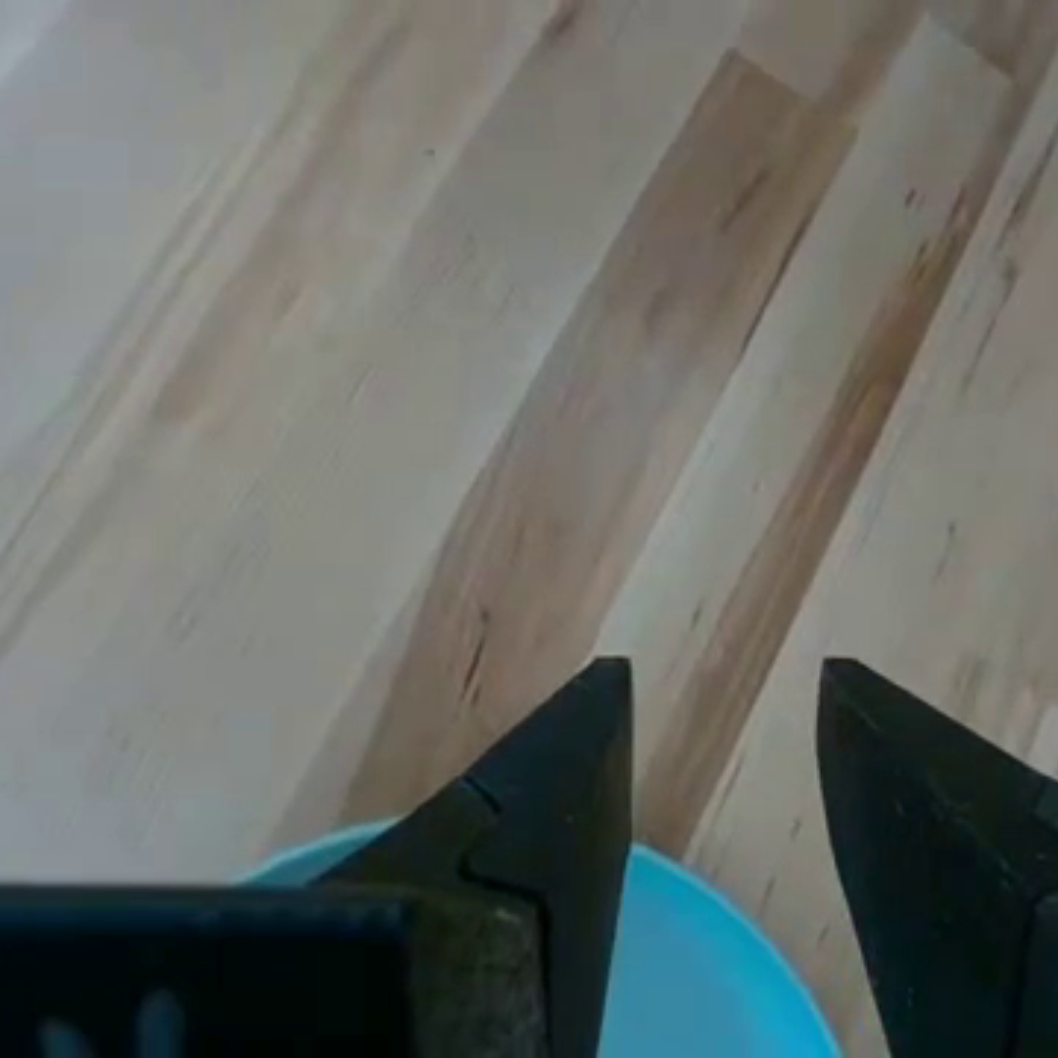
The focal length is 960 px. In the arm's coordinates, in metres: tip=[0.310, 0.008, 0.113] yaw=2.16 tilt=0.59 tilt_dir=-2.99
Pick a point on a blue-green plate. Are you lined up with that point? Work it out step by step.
Blue-green plate: at (733, 985)
Where the gripper would land: (558, 706)
Error right in the picture: about 0.041 m
Error up in the picture: about -0.065 m
Picture right, in the arm's axes = (cos(yaw), sin(yaw)) = (cos(2.16), sin(2.16)) = (-0.556, 0.831)
Picture up, in the arm's axes = (-sin(yaw), cos(yaw)) = (-0.831, -0.556)
Move = error right * picture right + error up * picture up = 0.041 * (-0.556, 0.831) + (-0.065) * (-0.831, -0.556) = (0.031, 0.070) m
Goal = tip + move = (0.310, 0.008) + (0.031, 0.070) = (0.341, 0.078) m
Length of the move = sqrt(0.031^2 + 0.070^2) = 0.077 m
Lined up (within 0.02 m)? 0.077 >= 0.02, so no
